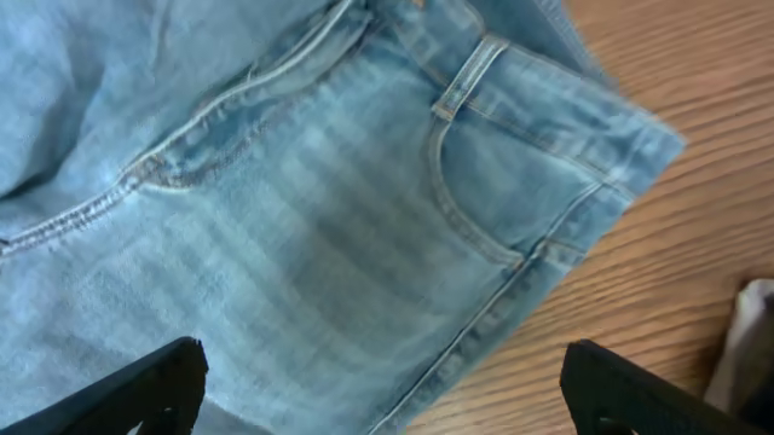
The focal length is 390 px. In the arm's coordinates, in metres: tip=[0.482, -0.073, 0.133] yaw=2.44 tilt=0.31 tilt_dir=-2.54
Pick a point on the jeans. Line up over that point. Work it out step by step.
Jeans: pixel (318, 198)
Spot straight below the gripper: (365, 247)
Error right in the picture ≈ -0.027 m
Error up in the picture ≈ 0.028 m
Picture right, in the arm's axes = (cos(yaw), sin(yaw)) = (cos(2.44), sin(2.44)) = (-0.764, 0.645)
Picture up, in the arm's axes = (-sin(yaw), cos(yaw)) = (-0.645, -0.764)
Move = error right × picture right + error up × picture up = -0.027 × (-0.764, 0.645) + 0.028 × (-0.645, -0.764) = (0.003, -0.039) m
New position = tip + move = (0.482, -0.073) + (0.003, -0.039) = (0.485, -0.112) m
Length of the move = √(0.003² + (-0.039)²) = 0.039 m
Lined up before moving (within 0.02 m)? 0.039 ≥ 0.02, so no
